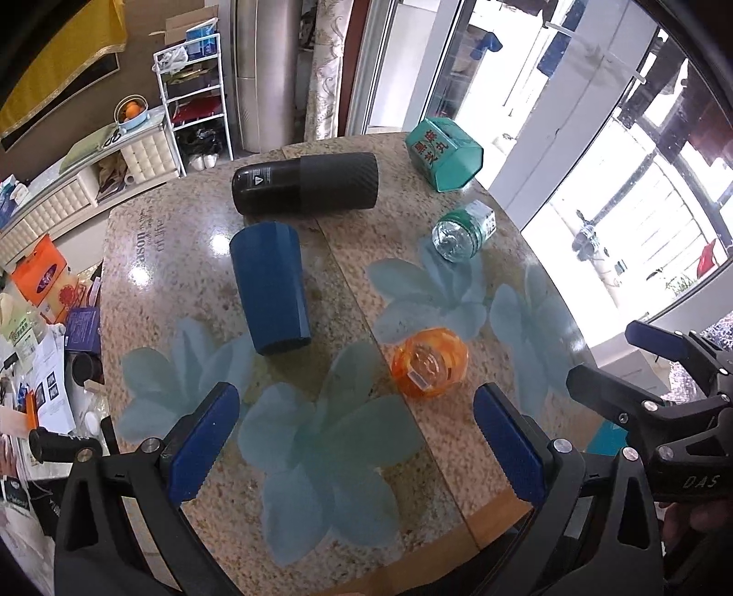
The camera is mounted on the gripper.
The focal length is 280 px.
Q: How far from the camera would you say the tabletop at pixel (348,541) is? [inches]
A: 7.9 inches
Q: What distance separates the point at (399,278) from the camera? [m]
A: 0.335 meters
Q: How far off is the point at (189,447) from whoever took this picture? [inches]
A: 2.6 inches
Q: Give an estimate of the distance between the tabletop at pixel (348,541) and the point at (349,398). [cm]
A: 15.2 centimeters
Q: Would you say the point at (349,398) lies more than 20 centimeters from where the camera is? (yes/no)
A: yes
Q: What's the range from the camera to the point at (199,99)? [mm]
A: 1109 millimeters
